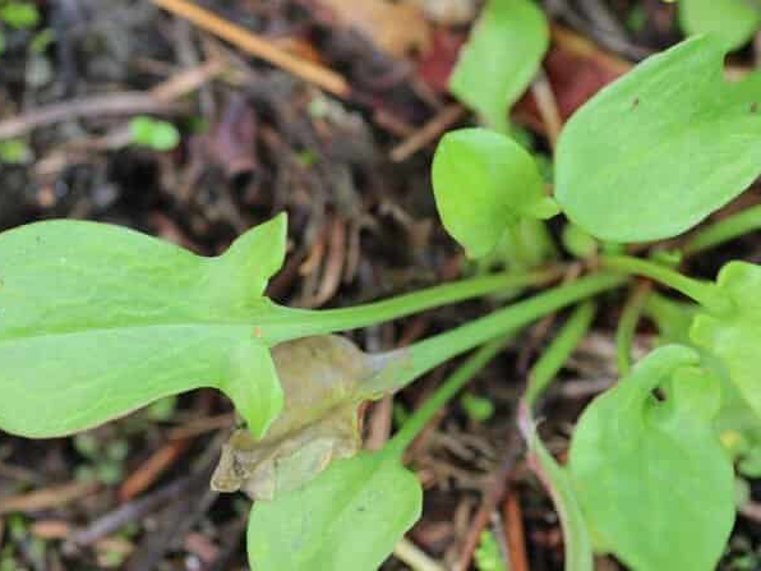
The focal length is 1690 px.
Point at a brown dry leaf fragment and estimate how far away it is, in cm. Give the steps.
Pixel: (301, 419)
Edge pixels: (247, 493), (355, 346)
Size in pixels = sqrt((355 - 247)^2 + (493 - 346)^2) = 182 px
Real size ≈ 1.3 cm
Depth = focal length * real size / size in pixels = 1690 * 1.3 / 182 = 12.1 cm
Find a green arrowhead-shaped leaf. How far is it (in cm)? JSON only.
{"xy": [87, 327], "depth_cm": 11.4}
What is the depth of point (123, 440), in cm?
14.1
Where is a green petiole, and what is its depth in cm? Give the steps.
Pixel: (399, 304)
Edge pixels: (263, 335), (559, 271)
Size in pixels = sqrt((559 - 263)^2 + (335 - 271)^2) = 303 px
Real size ≈ 2.2 cm
Depth = focal length * real size / size in pixels = 1690 * 2.2 / 303 = 12.3 cm
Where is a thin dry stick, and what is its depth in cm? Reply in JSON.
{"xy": [105, 104], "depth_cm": 14.6}
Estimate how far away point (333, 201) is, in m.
0.138
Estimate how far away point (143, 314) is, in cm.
11.5
